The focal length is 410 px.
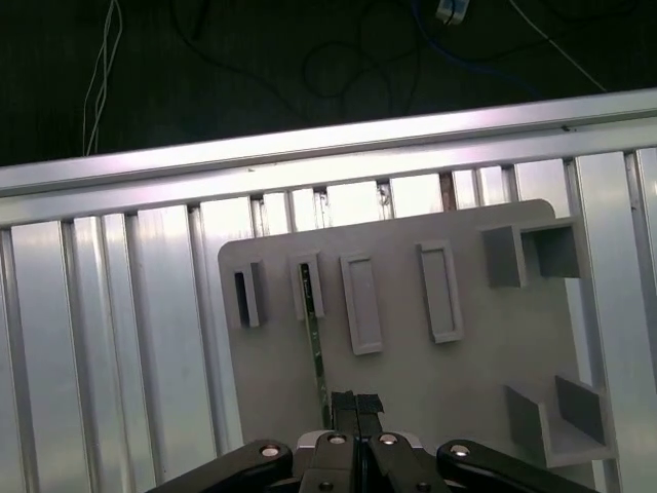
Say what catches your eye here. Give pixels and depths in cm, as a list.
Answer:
- grey tray [462,390]: 24.4 cm

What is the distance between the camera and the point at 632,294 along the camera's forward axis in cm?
25.4

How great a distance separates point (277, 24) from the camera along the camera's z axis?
1096mm

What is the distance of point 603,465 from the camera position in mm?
251

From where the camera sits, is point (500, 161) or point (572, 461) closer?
point (572, 461)

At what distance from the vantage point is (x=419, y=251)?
240mm

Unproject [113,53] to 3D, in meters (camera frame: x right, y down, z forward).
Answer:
(-0.583, -0.543, 1.099)

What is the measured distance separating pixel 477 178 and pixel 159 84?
1.08 m

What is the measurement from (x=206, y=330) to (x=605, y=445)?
0.749 feet

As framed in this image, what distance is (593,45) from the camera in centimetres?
110.1

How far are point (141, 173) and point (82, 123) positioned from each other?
104.7cm

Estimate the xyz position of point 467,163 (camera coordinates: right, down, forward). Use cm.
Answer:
(8.9, -5.6, 25.6)

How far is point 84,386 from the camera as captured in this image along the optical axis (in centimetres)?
25.0

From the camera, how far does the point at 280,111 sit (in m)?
1.09

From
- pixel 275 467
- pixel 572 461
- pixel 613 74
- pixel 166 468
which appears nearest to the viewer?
pixel 275 467

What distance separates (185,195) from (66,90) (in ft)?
3.69

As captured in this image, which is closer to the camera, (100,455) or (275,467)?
(275,467)

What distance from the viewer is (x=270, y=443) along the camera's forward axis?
0.11 meters
